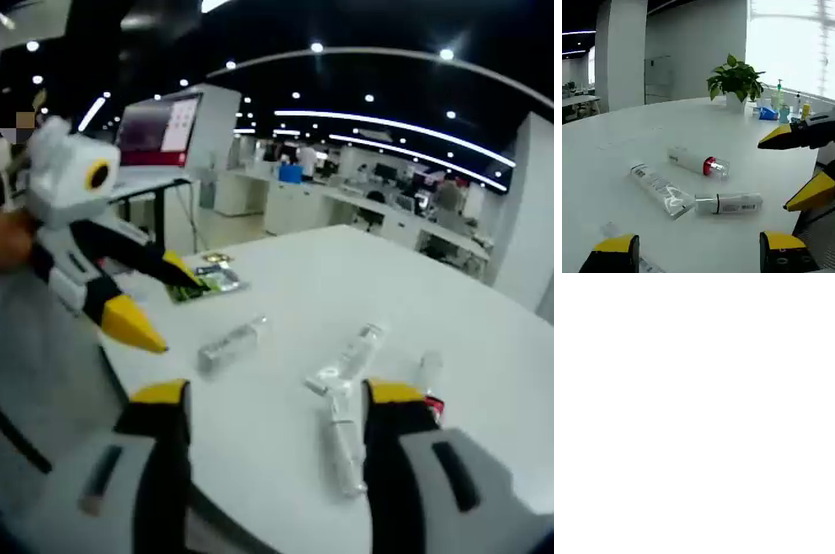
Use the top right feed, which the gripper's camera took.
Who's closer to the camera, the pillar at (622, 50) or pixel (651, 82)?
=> the pillar at (622, 50)
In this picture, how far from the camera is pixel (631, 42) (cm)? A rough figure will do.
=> 258 centimetres
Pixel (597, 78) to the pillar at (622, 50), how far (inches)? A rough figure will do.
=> 25 inches
